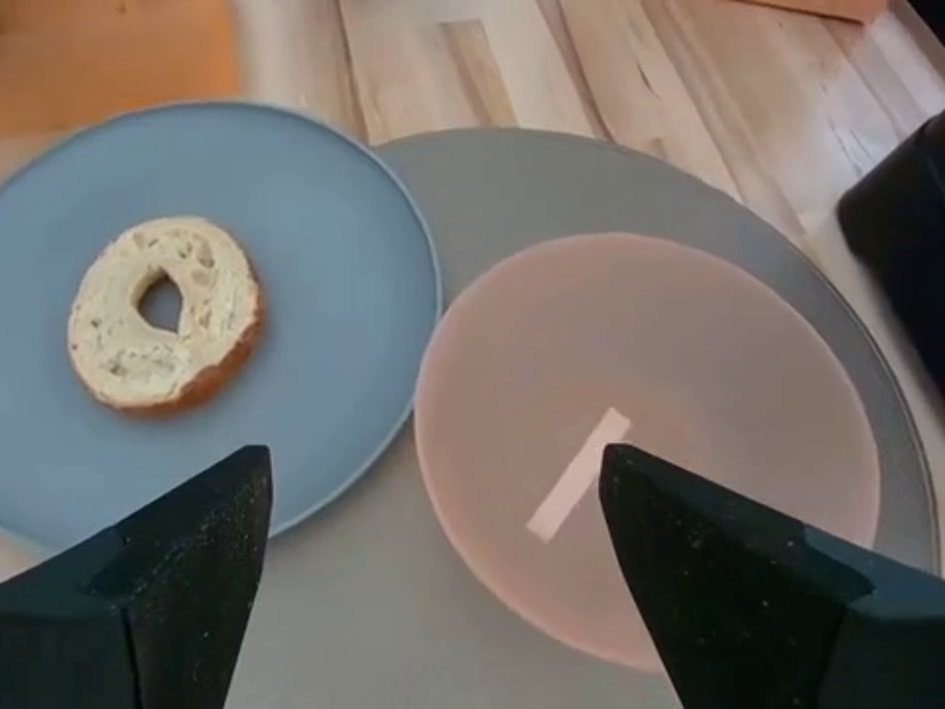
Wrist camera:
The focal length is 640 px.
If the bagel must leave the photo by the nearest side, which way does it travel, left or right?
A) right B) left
B
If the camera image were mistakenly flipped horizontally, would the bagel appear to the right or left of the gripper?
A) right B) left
A
